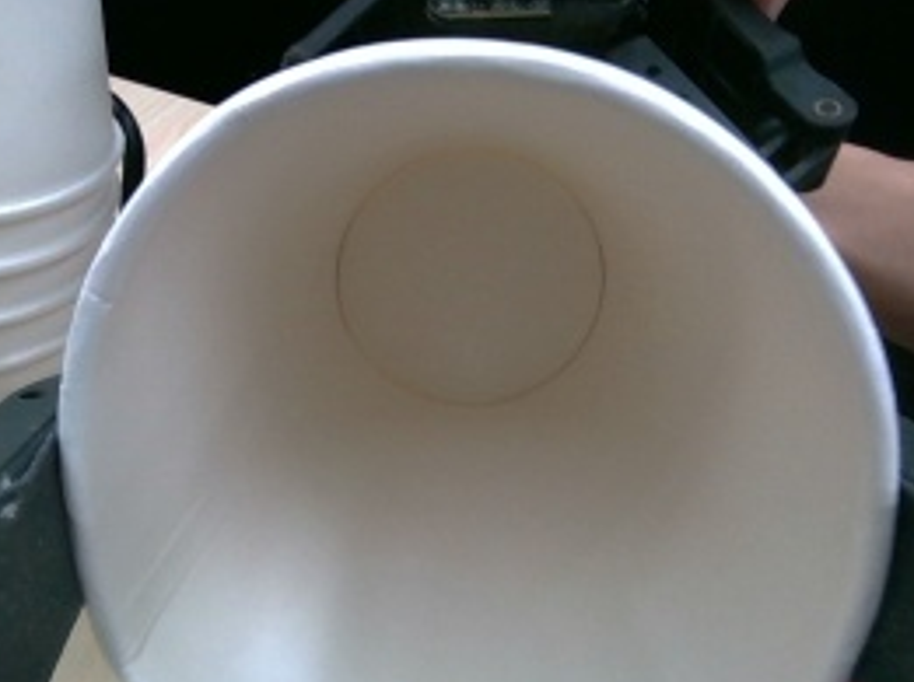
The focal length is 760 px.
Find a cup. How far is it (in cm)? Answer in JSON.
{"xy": [485, 463], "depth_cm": 12.2}
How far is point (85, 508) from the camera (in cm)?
7.5
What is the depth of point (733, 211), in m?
0.066
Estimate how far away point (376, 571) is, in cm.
10.2
